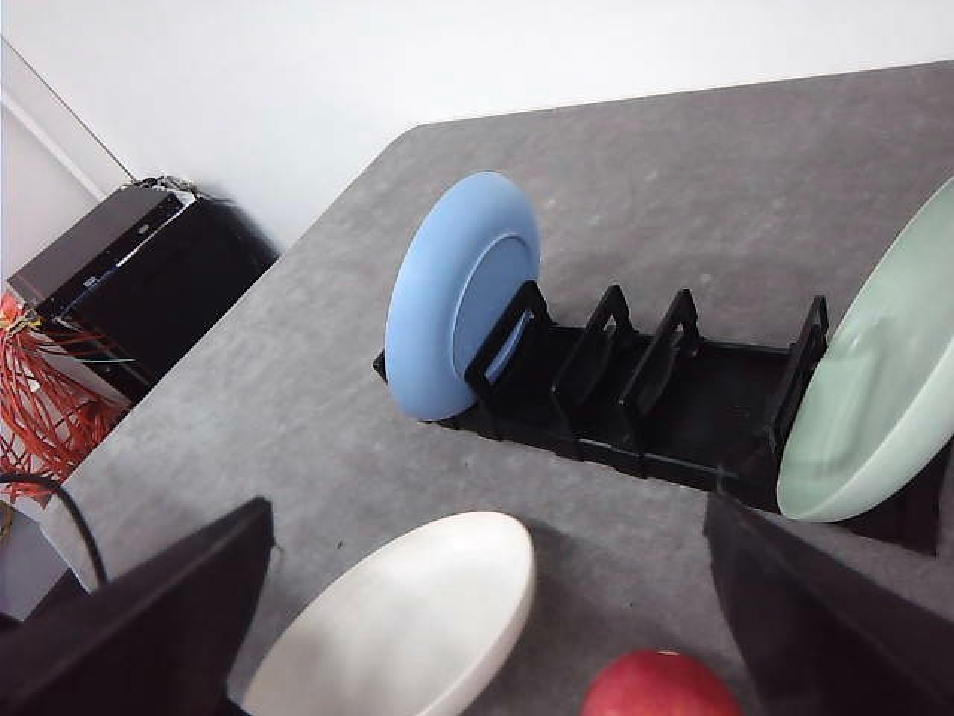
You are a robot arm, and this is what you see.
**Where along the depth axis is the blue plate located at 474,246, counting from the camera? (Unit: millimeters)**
460 millimeters

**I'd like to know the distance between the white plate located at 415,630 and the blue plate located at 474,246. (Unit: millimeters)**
255 millimeters

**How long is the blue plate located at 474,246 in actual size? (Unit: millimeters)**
183 millimeters

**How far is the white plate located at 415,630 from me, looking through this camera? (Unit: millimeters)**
435 millimeters

